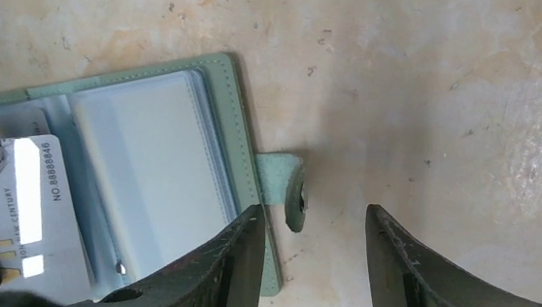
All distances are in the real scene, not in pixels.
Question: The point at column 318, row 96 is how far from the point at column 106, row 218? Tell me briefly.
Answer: Looks like 11.9 cm.

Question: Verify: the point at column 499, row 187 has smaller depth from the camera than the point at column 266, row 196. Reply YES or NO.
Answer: YES.

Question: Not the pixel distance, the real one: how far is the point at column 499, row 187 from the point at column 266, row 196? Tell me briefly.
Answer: Close to 9.1 cm.

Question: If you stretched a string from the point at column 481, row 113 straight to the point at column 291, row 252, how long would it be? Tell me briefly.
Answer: Straight line: 9.4 cm.

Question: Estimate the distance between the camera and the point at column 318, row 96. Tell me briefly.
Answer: It's 15.8 cm away.

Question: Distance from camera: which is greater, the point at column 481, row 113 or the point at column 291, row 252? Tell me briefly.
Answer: Looks like the point at column 291, row 252.

